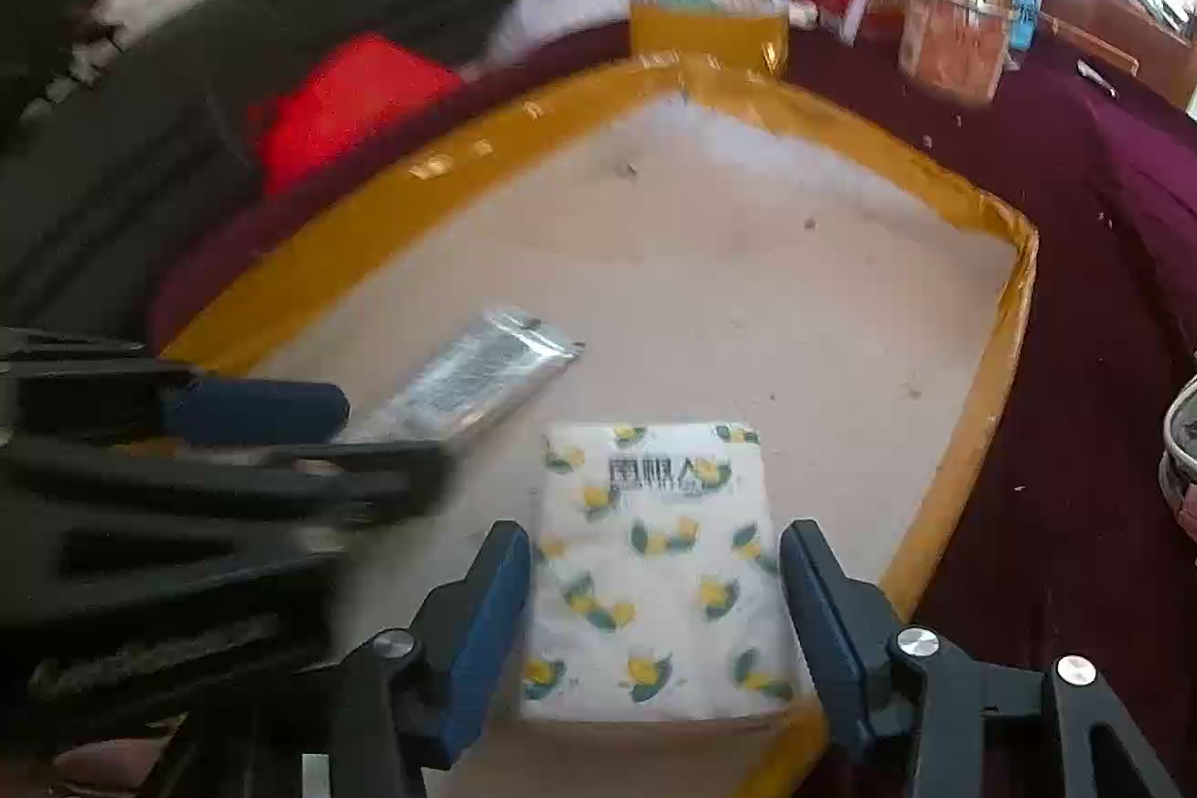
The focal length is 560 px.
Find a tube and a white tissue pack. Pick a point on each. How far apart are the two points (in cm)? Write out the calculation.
Tube: at (476, 383), depth ≈ 15.8 cm
White tissue pack: at (659, 576), depth ≈ 10.7 cm
Offset in the image plane ≈ 6.5 cm
Depth offset = 15.8 - 10.7 = 5.1 cm
Distance = √(offset in the image plane² + depth offset²) = √(6.5² + 5.1²) = 8.3 cm
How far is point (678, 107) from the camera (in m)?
0.256
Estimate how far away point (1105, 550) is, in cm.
13.9
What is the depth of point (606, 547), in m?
0.110
